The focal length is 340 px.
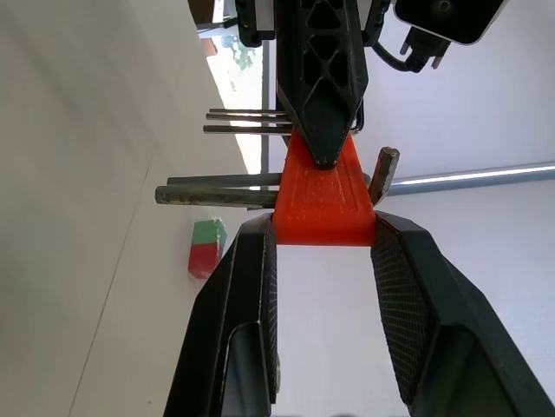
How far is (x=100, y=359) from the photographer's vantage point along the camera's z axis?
0.277 metres

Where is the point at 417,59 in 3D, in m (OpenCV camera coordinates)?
(0.069, -0.072, 0.163)

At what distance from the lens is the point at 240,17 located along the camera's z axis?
117 millimetres

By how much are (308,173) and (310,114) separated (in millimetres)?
18

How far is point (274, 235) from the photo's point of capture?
0.090 m

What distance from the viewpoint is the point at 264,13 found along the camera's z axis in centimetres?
11.5

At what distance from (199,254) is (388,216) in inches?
15.53

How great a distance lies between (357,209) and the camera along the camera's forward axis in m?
0.093

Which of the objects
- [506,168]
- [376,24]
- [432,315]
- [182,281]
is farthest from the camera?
[506,168]

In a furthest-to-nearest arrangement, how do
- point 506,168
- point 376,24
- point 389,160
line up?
point 506,168 > point 376,24 > point 389,160

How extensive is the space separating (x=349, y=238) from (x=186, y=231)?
39.3cm

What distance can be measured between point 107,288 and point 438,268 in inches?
11.64

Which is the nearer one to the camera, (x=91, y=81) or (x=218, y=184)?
(x=218, y=184)

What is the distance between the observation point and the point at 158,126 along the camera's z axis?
1.392ft

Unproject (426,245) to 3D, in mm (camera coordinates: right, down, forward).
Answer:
(32, 8, 73)

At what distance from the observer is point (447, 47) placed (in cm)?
15.2

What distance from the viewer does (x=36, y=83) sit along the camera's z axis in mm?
246

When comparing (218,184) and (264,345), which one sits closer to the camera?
(264,345)

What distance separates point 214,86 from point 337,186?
2.069ft

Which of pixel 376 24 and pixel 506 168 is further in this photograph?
pixel 506 168

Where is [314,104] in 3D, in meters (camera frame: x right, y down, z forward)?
(0.012, -0.031, 0.103)

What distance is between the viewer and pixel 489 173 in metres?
0.806

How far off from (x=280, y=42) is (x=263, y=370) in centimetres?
9.2
